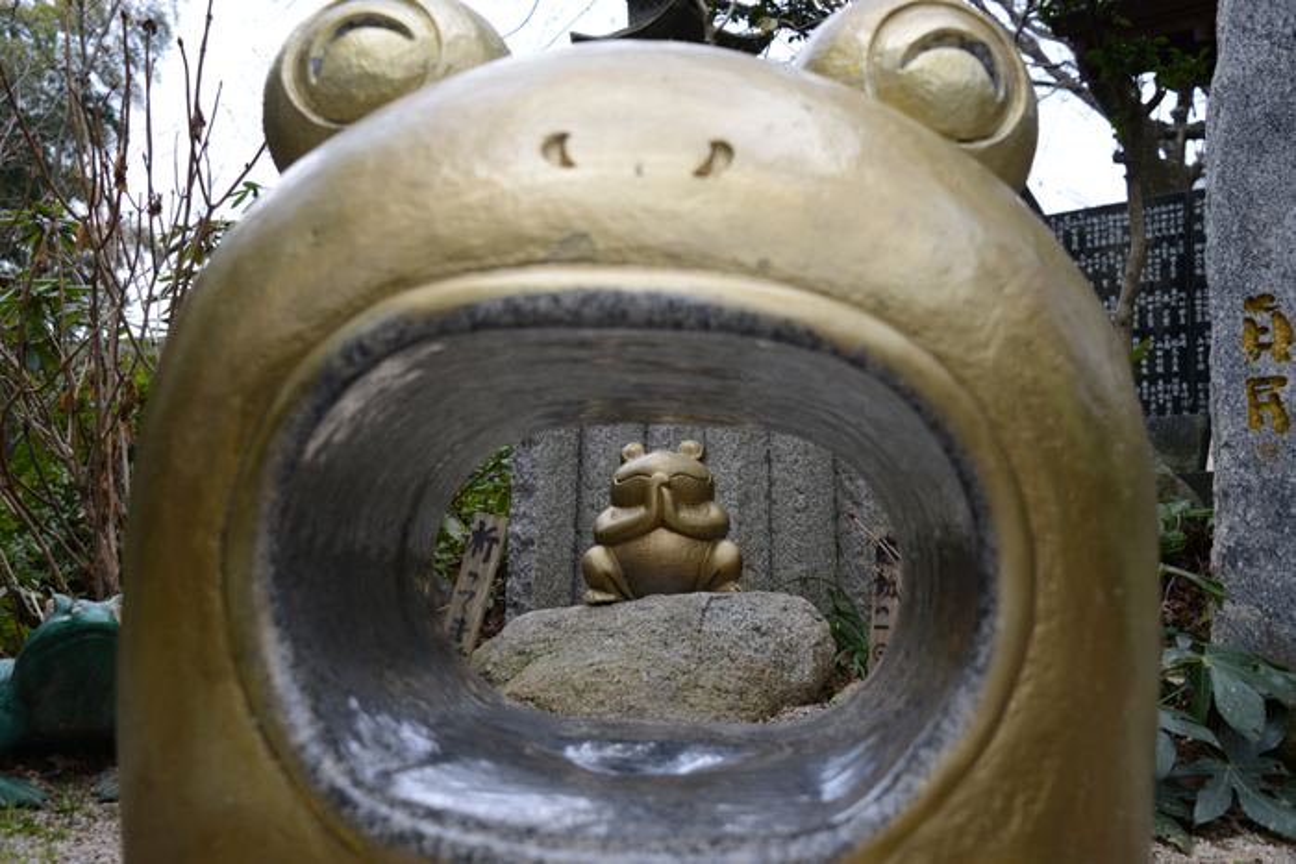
the black sign with japanese text seen at (1158, 293) distance from lens: 15.8 ft
the black sign with japanese text seen at (1158, 293) / the tree trunk seen at (1135, 228) distance: 2.2 ft
range to the tree trunk seen at (1135, 228): 14.0 ft
est. distance pixel (774, 124) to pixel (280, 481): 2.2 ft
spatial distance pixel (987, 293) to pixel (1263, 54): 6.5 ft
camera depth of pixel (774, 124): 4.5 ft
pixel (1263, 54) observed depth: 9.3 ft
